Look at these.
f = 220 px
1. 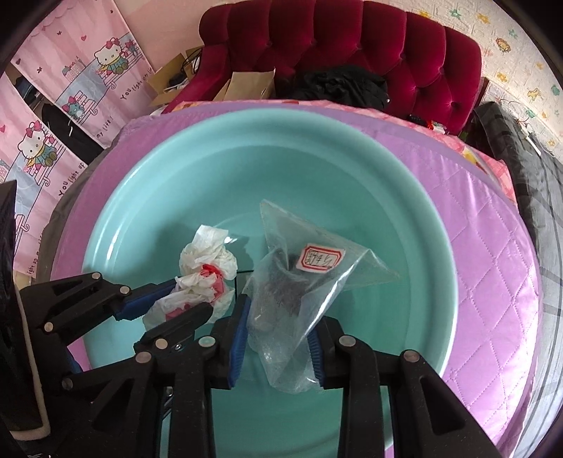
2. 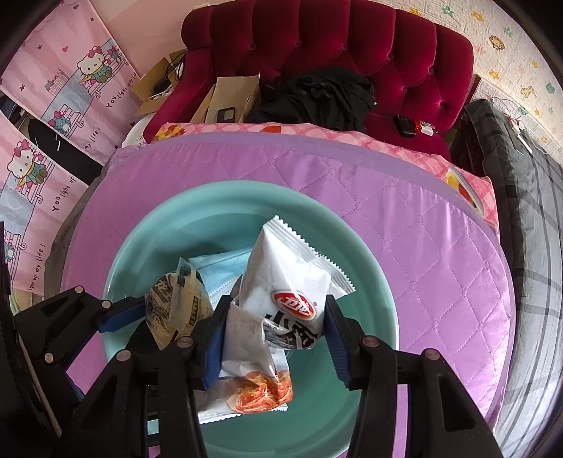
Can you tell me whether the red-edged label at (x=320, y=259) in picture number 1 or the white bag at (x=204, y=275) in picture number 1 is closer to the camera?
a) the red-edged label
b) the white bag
a
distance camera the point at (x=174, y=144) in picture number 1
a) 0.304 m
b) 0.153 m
b
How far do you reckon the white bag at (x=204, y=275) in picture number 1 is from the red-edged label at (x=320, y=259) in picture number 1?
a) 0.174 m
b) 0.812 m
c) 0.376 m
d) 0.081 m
d
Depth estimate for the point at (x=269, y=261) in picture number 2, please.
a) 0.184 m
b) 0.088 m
b
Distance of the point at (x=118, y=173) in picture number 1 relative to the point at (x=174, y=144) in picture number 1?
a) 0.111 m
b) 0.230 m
b
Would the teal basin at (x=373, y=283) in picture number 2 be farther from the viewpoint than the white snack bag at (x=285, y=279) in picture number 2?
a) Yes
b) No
a
